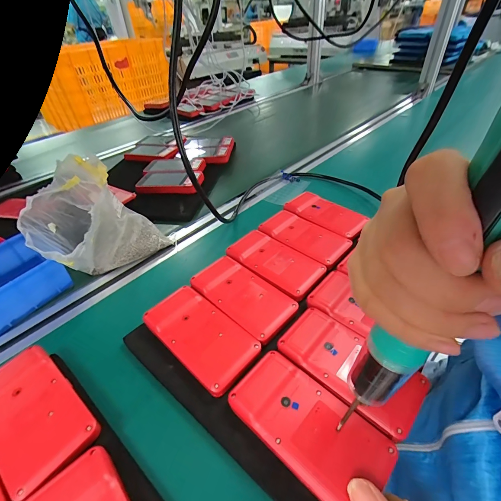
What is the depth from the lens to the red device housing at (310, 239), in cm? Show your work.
Opposite edges: (271, 217), (343, 256)
Actual size parallel to the image plane ≈ 11.3 cm
Apparent size = sqrt((343 - 271)^2 + (256 - 217)^2) = 82 px
Focal length ≈ 290 px
Depth = focal length * actual size / apparent size = 290 * 11.3 / 82 = 40.0 cm
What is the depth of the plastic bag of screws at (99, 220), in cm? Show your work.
Opposite edges: (58, 160), (146, 258)
Actual size parallel to the image plane ≈ 17.1 cm
Apparent size = sqrt((146 - 58)^2 + (258 - 160)^2) = 132 px
Depth = focal length * actual size / apparent size = 290 * 17.1 / 132 = 37.6 cm
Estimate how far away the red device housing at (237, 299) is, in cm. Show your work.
Opposite edges: (207, 266), (282, 326)
Actual size parallel to the image plane ≈ 10.9 cm
Apparent size = sqrt((282 - 207)^2 + (326 - 266)^2) = 96 px
Depth = focal length * actual size / apparent size = 290 * 10.9 / 96 = 32.9 cm
